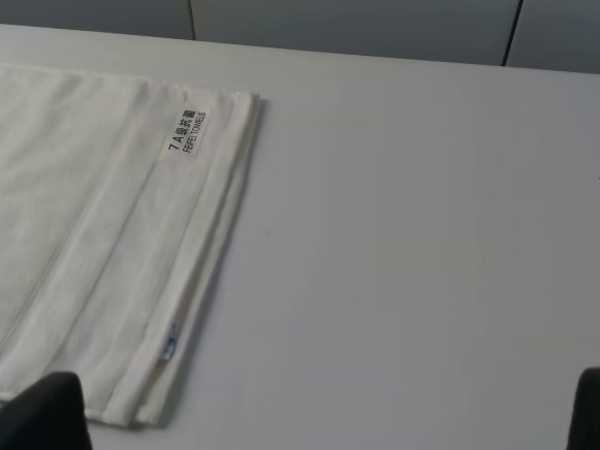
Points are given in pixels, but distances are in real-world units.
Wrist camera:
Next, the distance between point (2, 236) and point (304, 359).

about 245 mm

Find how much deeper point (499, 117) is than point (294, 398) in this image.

about 177 mm

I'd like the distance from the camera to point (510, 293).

about 451 mm

